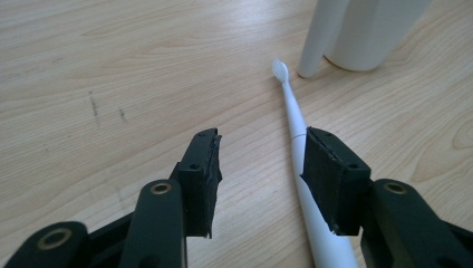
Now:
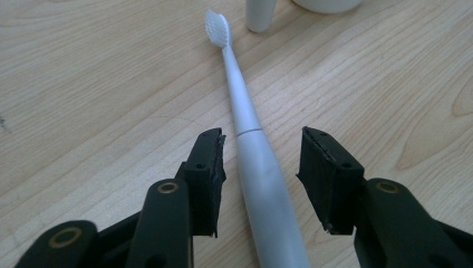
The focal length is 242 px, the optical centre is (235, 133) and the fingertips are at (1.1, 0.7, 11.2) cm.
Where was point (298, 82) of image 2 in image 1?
[333, 112]
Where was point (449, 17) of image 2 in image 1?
[443, 82]
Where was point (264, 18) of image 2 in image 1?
[310, 69]
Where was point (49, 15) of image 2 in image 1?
[163, 53]
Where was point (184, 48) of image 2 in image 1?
[253, 82]
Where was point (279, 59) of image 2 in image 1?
[320, 96]
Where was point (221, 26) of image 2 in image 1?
[283, 69]
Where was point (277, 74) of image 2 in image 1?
[318, 106]
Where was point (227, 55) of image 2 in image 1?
[285, 87]
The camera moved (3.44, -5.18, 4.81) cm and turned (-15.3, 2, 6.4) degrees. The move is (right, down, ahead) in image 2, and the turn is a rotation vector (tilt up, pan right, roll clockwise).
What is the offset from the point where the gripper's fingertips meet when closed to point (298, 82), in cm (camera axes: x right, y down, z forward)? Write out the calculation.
Match in image 1: (333, 112)
Lens distortion: small
Without the rotation = (333, 112) rotated by (15.3, -2, -6.4) degrees = (323, 33)
Shift in y = 33 - 82 = -49 px
Pixels from centre = 33 - 133 = -100 px
Depth = (focal length × move down - pixels from centre × move ahead) / shift = (242 × (-5.18) - (-100) × 4.81) / (-49) = (-1253.56 - (-481)) / (-49) = -772.56 / (-49) = 15.8 cm
Right of the camera = (x - centre x) × depth / focal length = (298 - 235) × 15.8 / 242 = 4.1 cm
Down from the camera = (y - centre y) × depth / focal length = (82 - 133) × 15.8 / 242 = -3.3 cm
Offset = (right, down, depth) - fingertips = (4.1, -3.3, 15.8) - (1.1, 0.7, 11.2) = (3.0, -4.0, 4.6) cm
Would closing now pinch that exact spot? no
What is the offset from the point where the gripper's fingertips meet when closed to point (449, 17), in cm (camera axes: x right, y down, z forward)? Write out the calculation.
Match in image 1: (443, 82)
Lens distortion: small
Without the rotation = (443, 82) rotated by (15.3, -2, -6.4) degrees = (440, -14)
Shift in y = -14 - 17 = -31 px
Pixels from centre = -14 - 133 = -147 px
Depth = (focal length × move down - pixels from centre × move ahead) / shift = (242 × (-5.18) - (-147) × 4.81) / (-31) = (-1253.56 - (-707.07)) / (-31) = -546.49 / (-31) = 17.6 cm
Right of the camera ≈ 15.7 cm
Down from the camera ≈ -8.5 cm
Offset = (right, down, depth) - fingertips = (15.7, -8.5, 17.6) - (1.1, 0.7, 11.2) = (14.6, -9.2, 6.4) cm
Would closing now pinch that exact spot? no
